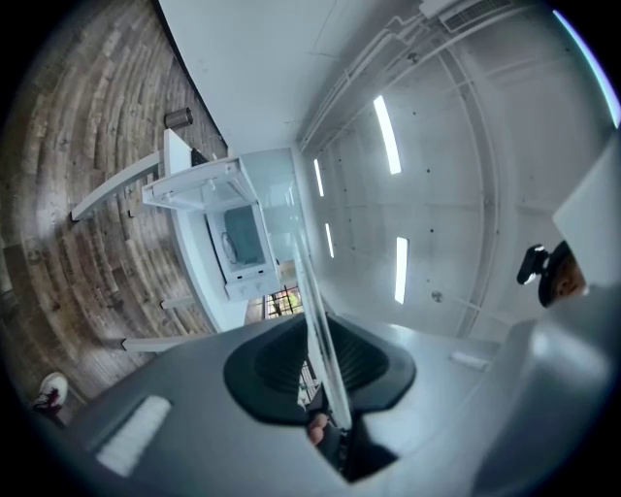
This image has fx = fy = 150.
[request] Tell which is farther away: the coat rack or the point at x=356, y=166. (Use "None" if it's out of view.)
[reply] None
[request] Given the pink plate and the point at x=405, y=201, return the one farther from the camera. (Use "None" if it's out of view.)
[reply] None
[request] What's the distance to the microwave from the camera position, in meters? (Use "None" if it's out of view.)
[reply] 0.75
[request] How far does the point at x=262, y=137 lie from the point of view of this shot, in meters?
[reply] 3.80
